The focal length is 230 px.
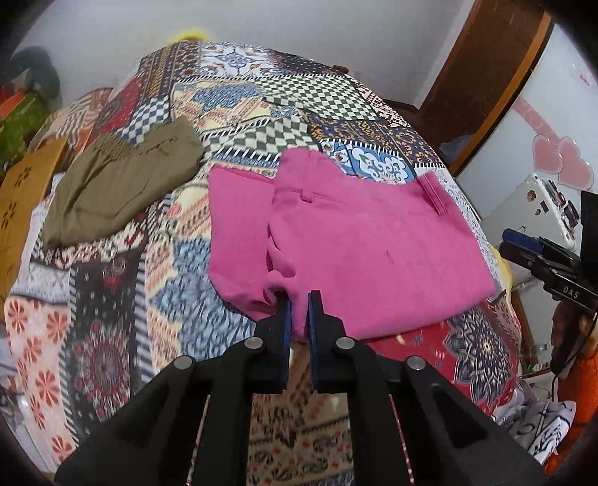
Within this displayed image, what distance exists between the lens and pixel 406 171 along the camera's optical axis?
14.05 inches

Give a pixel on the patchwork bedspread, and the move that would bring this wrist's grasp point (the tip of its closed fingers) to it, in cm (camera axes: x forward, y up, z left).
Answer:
(112, 307), offset (3.3, -3.1, 18.5)

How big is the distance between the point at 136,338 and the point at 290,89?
1.743 ft

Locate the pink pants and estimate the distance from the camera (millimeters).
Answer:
[359,239], 163 millimeters

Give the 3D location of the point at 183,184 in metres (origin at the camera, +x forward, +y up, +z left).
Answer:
(0.228, 0.063, 0.130)

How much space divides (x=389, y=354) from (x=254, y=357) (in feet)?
0.347

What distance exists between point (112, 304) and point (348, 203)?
0.245 metres

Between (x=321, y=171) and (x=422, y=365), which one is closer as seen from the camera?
(x=422, y=365)

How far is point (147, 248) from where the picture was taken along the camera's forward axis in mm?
164

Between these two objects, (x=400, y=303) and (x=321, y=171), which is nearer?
(x=400, y=303)

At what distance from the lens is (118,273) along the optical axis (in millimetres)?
179

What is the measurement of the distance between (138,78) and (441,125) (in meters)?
2.265

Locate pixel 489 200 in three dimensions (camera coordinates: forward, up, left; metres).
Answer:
(1.016, 0.244, -1.132)

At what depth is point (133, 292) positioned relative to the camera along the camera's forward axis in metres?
0.142

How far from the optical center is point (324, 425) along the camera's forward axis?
102mm

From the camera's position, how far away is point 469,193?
3.753 feet

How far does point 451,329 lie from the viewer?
0.149 meters

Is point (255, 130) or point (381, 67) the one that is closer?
point (255, 130)

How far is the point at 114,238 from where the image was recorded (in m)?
0.196
